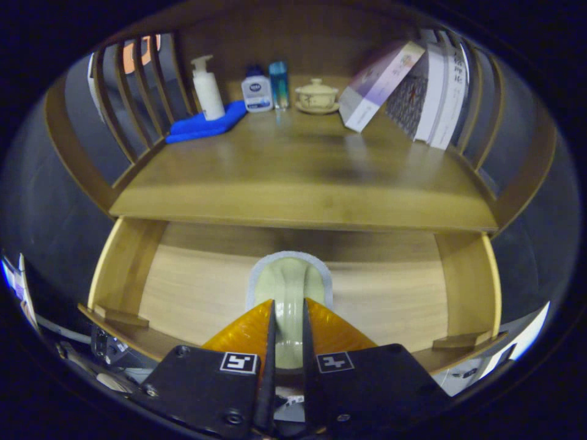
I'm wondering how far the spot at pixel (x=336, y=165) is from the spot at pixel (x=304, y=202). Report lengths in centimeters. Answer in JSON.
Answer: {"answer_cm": 7.7}
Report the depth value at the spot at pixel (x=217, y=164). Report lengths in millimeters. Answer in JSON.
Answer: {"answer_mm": 238}
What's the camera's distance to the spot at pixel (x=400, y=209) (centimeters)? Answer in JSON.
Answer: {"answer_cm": 17.1}
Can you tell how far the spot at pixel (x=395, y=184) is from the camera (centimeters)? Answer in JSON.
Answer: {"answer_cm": 19.4}
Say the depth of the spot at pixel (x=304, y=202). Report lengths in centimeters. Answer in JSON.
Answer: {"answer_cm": 18.4}
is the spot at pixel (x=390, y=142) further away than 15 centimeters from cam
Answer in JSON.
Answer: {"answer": true}
